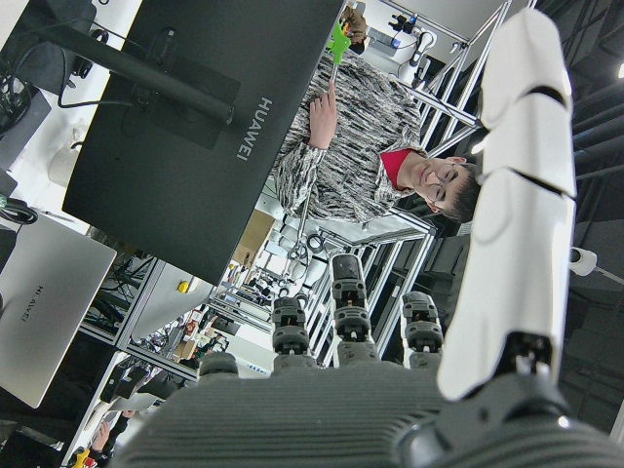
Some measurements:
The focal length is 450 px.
Quick one: how much further out is the person at (370, 161) than pixel (73, 18)?
(1) 0.8 m (2) 1.4 m
=> (1)
Quick one: how much further out is pixel (19, 287) than the monitor at (194, 126)?
(1) 0.2 m (2) 0.1 m
=> (2)
Quick one: how much further out is pixel (336, 185) than pixel (535, 451)?
(1) 2.4 m (2) 4.0 m (3) 1.4 m
=> (3)
